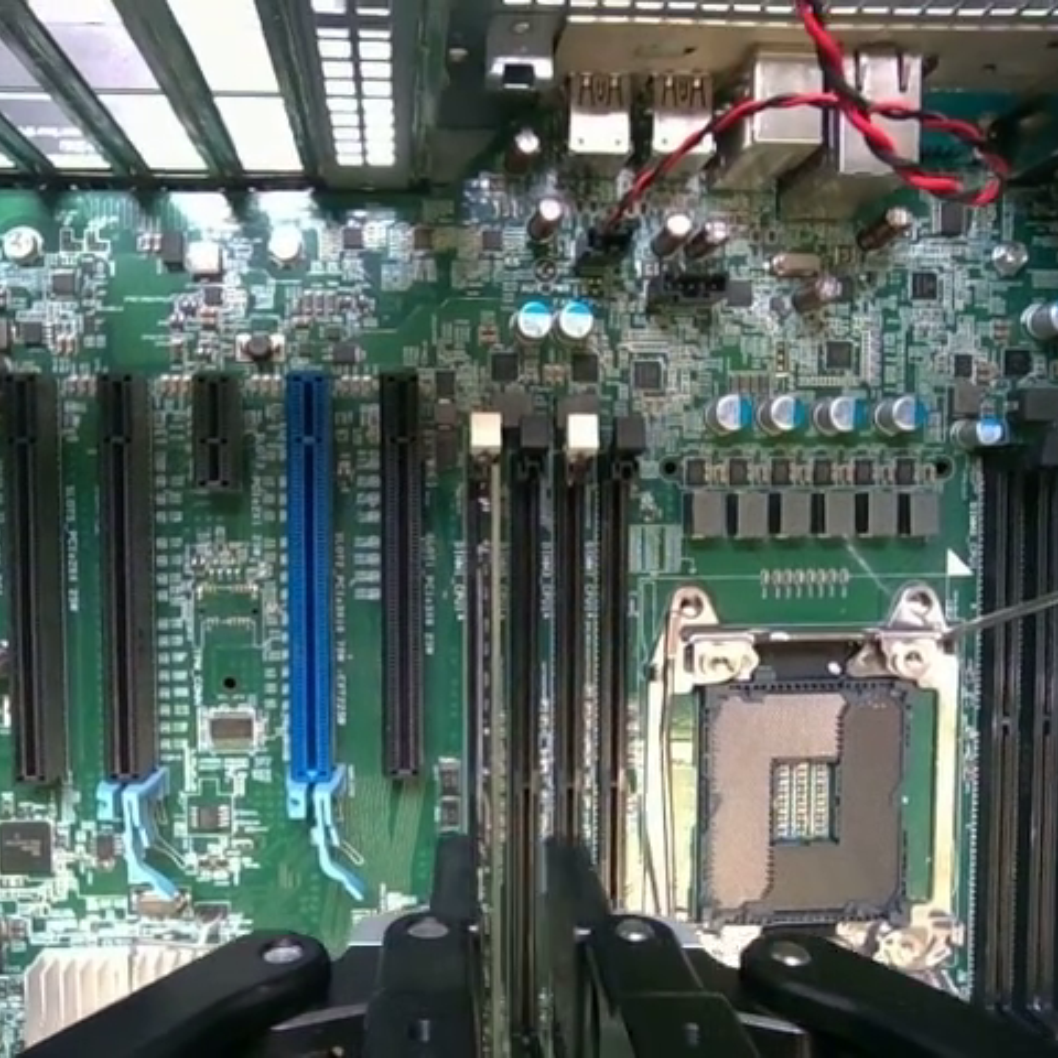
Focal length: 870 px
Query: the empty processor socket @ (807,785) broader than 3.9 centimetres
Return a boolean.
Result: true
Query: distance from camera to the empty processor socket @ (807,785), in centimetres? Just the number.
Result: 20.7
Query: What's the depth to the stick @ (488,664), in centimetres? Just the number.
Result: 19.9
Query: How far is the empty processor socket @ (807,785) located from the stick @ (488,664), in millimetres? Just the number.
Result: 84
